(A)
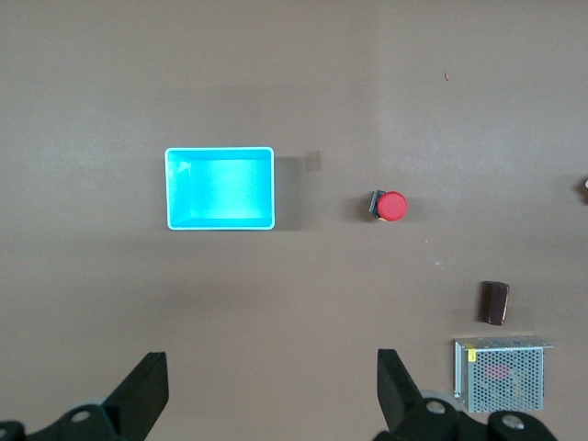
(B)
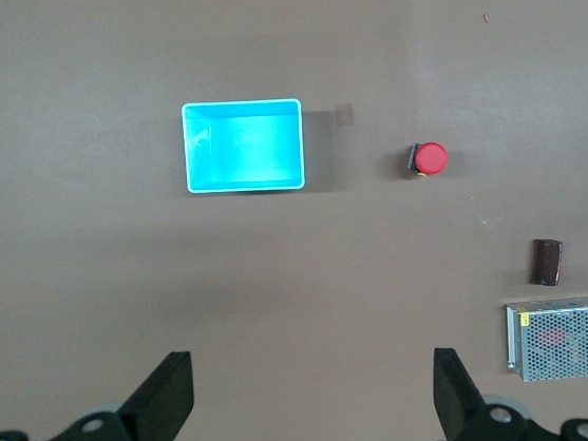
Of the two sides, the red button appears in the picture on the right.
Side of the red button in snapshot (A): right.
